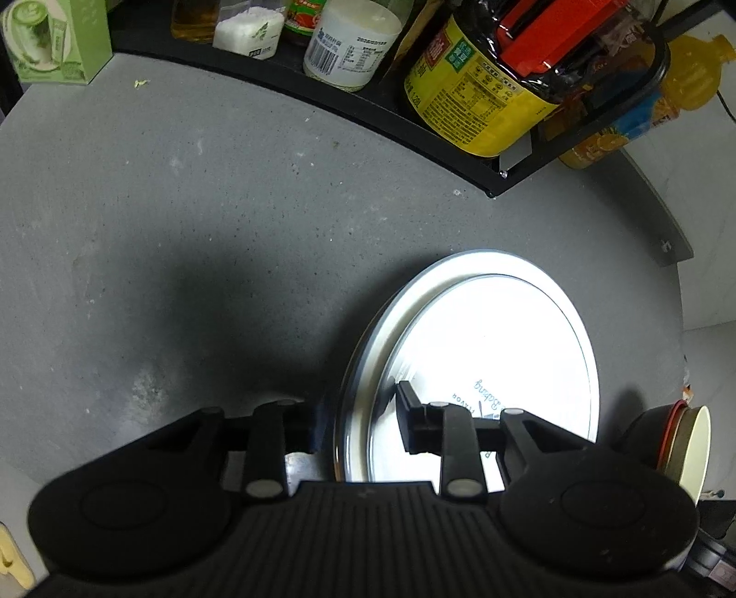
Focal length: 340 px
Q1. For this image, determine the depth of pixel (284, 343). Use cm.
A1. 17.8

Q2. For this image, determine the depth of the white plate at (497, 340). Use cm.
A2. 17.9

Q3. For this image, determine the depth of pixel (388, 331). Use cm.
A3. 14.9

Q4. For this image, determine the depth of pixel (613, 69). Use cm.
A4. 21.6

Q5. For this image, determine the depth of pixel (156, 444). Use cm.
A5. 7.3

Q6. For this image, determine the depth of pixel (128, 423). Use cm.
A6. 13.7

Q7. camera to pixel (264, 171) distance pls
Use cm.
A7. 19.2

